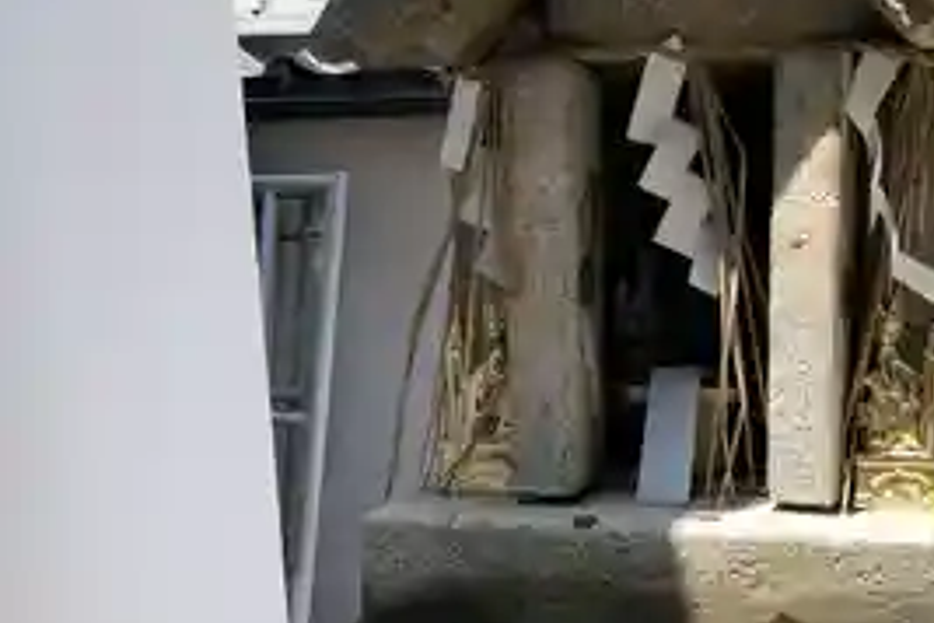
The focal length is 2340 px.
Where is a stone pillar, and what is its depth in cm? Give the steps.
Location: (809, 278)
Opposite edges: (806, 505), (809, 50)
Apparent size = √((809 − 806)² + (505 − 50)²) = 455 px
True size ≈ 32.9 cm
Depth = focal length × true size ÷ apparent size = 2340 × 32.9 ÷ 455 = 169.2 cm
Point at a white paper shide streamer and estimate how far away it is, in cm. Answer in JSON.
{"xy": [865, 124], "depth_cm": 167.7}
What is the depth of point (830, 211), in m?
1.687
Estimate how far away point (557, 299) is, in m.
1.740
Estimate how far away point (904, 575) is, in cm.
164.7
